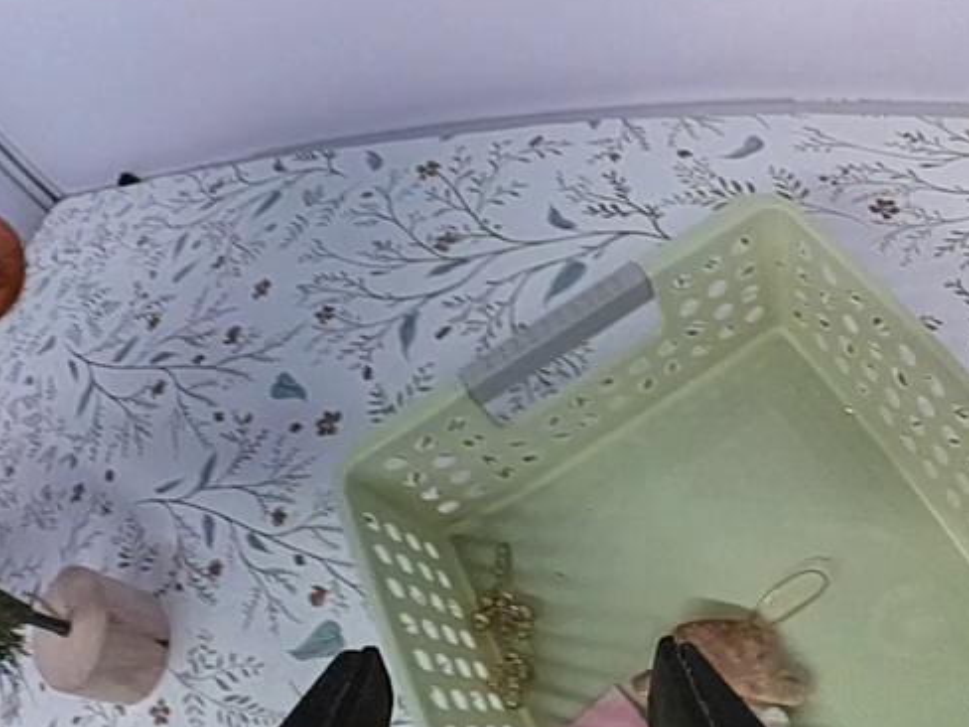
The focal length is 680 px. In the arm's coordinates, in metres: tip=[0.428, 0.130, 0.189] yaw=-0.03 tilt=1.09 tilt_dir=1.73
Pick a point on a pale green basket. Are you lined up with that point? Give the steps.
Pale green basket: pixel (791, 424)
Going straight down, the gripper lands at: (672, 712)
Error right in the image ≈ 0.067 m
Error up in the image ≈ 0.115 m
Image right, in the arm's axes = (cos(yaw), sin(yaw)) = (cos(-0.03), sin(-0.03)) = (1.000, -0.030)
Image up, in the arm's axes = (-sin(yaw), cos(yaw)) = (0.030, 1.000)
Move = error right · image right + error up · image up = 0.067 · (1.000, -0.030) + 0.115 · (0.030, 1.000) = (0.070, 0.113) m
Target = tip + move = (0.428, 0.130) + (0.070, 0.113) = (0.498, 0.243) m
Distance to move = √(0.070² + 0.113²) = 0.133 m
Lined up (within 0.02 m)? 0.133 ≥ 0.02, so no
